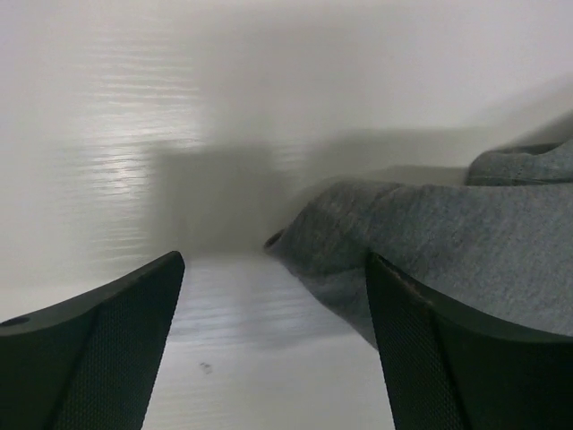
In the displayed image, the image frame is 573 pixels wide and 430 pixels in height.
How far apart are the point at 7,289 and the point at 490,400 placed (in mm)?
180

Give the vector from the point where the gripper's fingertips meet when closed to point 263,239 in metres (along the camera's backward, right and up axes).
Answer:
(-0.011, -0.004, 0.007)

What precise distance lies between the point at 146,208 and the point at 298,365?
0.356 ft

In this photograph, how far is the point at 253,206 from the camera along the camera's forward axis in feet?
0.51

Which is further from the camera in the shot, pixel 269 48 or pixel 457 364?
pixel 269 48

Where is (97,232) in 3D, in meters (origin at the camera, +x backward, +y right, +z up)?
(-0.149, -0.081, -0.006)

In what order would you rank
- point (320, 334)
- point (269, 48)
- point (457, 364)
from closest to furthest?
point (457, 364), point (269, 48), point (320, 334)

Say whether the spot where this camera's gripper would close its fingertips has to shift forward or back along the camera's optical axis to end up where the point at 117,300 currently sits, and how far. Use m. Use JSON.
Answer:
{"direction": "back", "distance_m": 0.056}

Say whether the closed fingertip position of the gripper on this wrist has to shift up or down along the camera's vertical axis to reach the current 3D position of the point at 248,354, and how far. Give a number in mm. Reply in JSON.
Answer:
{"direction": "down", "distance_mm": 51}

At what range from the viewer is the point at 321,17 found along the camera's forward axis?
141 mm

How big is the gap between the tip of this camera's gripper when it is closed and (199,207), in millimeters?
39

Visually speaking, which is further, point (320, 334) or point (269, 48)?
point (320, 334)

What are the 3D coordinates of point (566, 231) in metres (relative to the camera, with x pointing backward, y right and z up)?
(-0.146, 0.118, -0.006)

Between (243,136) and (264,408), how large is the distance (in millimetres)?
139

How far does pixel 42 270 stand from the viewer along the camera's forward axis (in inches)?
5.92

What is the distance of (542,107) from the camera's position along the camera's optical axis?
0.16 m

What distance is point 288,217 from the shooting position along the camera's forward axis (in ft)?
0.52

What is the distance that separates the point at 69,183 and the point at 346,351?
0.15 m

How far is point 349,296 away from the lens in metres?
0.15

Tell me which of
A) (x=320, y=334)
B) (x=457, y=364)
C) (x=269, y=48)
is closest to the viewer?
(x=457, y=364)

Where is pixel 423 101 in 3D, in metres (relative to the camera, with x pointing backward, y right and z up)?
(-0.155, 0.061, 0.052)

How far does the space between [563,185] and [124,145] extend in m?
0.18

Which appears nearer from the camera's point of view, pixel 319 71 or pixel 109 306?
pixel 109 306

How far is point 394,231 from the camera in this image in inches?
5.38

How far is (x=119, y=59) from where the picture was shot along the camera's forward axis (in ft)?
0.44

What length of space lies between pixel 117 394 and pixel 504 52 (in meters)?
0.20

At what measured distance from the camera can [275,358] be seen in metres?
0.18
